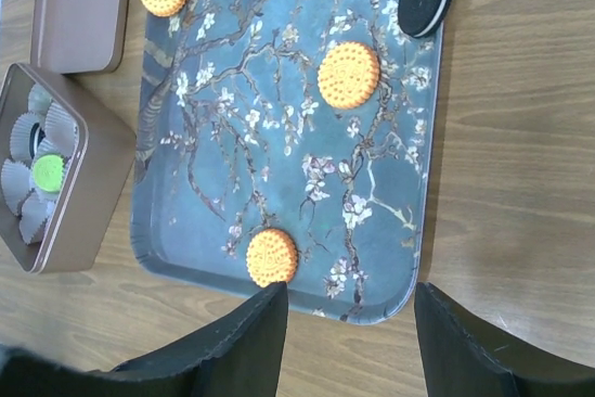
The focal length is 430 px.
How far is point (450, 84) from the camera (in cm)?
28.6
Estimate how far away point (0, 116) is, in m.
0.511
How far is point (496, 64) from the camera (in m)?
0.271
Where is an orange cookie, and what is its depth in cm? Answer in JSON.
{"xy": [350, 71], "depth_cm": 30.4}
